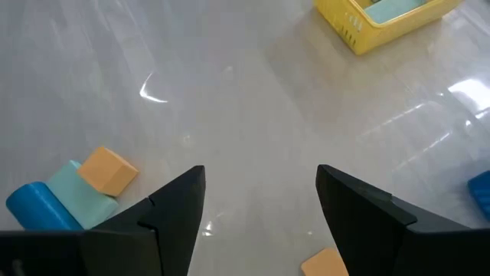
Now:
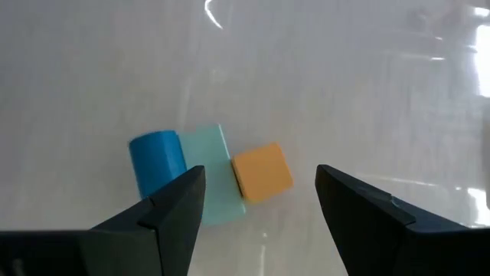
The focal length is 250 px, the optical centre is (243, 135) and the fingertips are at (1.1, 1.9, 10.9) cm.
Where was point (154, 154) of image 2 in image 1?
[32, 205]
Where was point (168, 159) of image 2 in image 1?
[48, 206]
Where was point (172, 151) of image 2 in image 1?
[47, 198]
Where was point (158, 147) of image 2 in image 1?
[34, 198]
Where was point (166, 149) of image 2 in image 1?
[42, 198]
